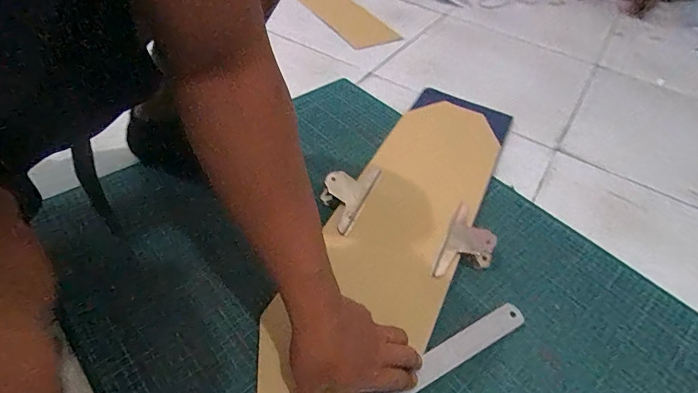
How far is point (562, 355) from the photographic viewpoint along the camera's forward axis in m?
0.491

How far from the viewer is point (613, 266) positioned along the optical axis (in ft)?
1.866

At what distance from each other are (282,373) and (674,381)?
444mm

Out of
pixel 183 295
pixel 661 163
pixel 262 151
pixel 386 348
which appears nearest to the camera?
pixel 262 151

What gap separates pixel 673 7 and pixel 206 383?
4.568 ft

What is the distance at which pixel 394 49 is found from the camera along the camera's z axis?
3.225 ft

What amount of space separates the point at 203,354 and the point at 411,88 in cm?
63.4

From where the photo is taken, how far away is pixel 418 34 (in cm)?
101.1

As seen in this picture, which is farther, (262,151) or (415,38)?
(415,38)

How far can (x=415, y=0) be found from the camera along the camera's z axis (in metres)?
1.180

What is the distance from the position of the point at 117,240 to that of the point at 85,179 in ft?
0.238

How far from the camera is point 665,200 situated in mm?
687

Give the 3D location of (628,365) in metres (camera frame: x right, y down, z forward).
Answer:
(0.327, 0.198, 0.483)

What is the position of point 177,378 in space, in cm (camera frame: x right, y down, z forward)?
(-17.9, 18.8, 42.9)

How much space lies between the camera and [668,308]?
0.529 meters

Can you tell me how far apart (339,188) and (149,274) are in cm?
26.5

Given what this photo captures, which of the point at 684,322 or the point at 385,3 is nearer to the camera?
the point at 684,322

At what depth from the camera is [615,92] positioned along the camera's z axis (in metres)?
0.982

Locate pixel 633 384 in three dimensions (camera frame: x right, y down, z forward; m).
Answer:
(0.324, 0.214, 0.471)

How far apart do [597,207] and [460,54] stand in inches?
21.19

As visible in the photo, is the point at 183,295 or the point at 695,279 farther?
the point at 695,279

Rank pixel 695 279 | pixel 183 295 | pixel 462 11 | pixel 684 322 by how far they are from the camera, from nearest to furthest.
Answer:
pixel 183 295
pixel 684 322
pixel 695 279
pixel 462 11

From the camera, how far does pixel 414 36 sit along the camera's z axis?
39.56 inches
